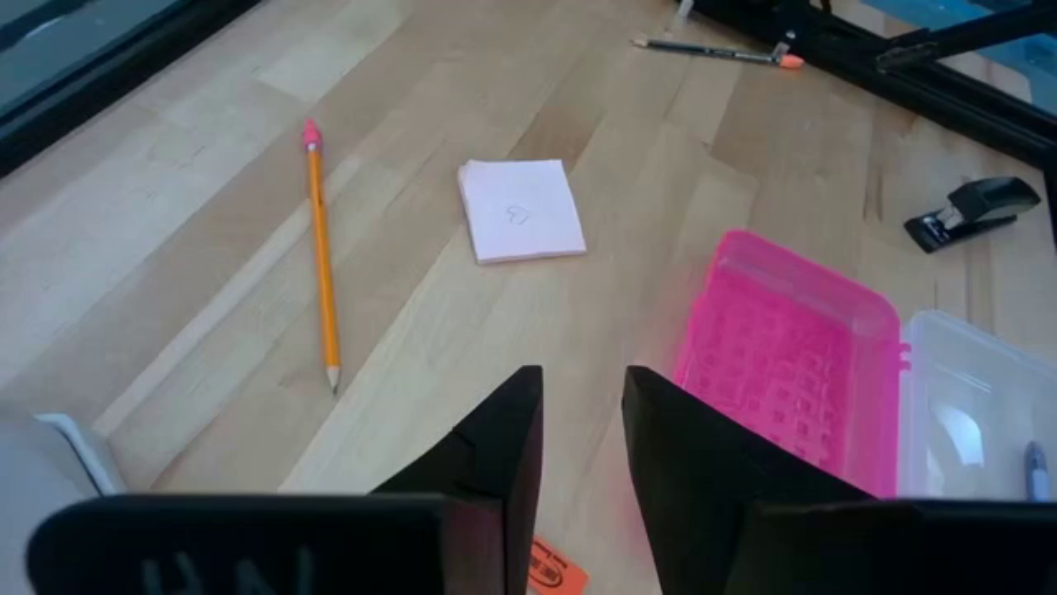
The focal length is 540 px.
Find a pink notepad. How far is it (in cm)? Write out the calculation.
Position in the image: (519, 204)
Edges: (466, 213), (573, 202)
Size in pixels = √((573 - 466)² + (213 - 202)²) = 108 px
Real size ≈ 7.7 cm
Depth = focal length × real size / size in pixels = 540 × 7.7 / 108 = 38.5 cm
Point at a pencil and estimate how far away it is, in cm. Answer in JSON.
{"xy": [314, 139], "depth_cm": 36.6}
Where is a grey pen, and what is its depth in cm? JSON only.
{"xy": [1033, 455], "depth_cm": 35.8}
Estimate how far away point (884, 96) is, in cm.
55.9
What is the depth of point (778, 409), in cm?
34.0
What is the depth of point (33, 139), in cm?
31.8
